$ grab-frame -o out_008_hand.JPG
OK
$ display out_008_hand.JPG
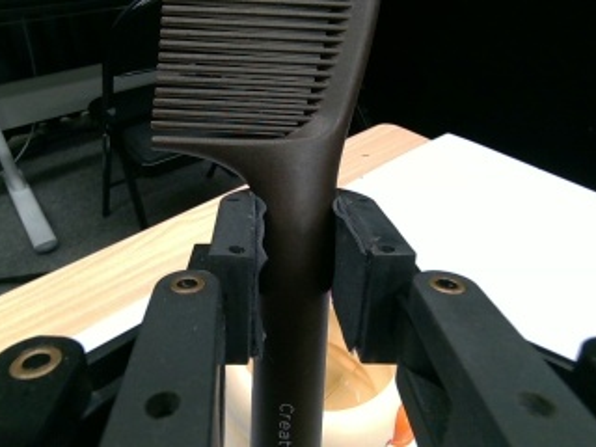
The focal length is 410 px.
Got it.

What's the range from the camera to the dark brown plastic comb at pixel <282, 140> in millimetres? About 97 mm
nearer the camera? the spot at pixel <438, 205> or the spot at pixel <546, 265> The spot at pixel <546, 265>
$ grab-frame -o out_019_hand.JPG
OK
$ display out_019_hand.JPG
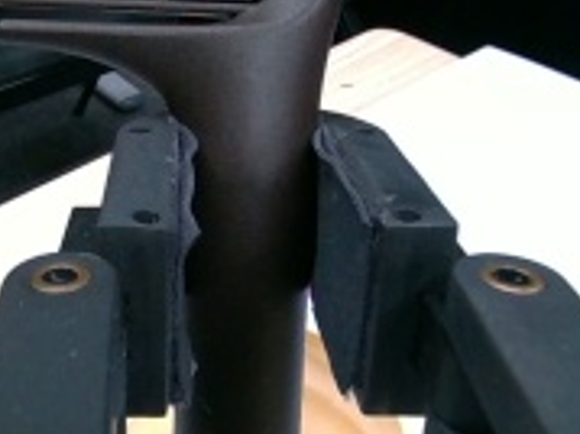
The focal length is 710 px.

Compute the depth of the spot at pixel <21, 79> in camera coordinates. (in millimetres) About 926 mm
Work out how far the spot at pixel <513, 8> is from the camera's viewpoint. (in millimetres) About 1226 mm
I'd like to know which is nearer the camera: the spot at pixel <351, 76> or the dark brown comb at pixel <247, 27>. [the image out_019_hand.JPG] The dark brown comb at pixel <247, 27>
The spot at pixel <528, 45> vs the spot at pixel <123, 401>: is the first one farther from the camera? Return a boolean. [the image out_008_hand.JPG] True
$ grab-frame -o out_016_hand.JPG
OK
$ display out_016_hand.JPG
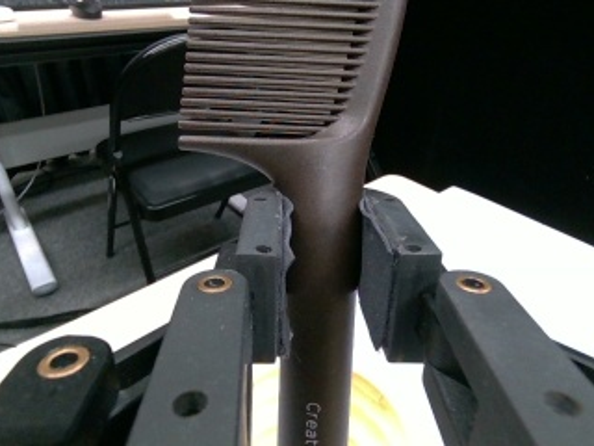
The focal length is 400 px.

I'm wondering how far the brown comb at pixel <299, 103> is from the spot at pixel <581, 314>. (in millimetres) About 406 mm
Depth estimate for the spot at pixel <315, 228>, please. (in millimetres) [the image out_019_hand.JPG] About 108 mm
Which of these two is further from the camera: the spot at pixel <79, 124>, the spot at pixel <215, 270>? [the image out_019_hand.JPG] The spot at pixel <79, 124>
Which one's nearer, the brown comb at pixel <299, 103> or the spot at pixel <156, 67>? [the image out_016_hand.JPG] The brown comb at pixel <299, 103>
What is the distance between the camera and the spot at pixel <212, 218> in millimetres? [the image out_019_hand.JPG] About 101 mm
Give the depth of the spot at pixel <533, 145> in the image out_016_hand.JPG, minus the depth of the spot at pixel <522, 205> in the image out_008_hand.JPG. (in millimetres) 592 mm
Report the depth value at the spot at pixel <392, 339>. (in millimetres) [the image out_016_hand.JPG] About 84 mm
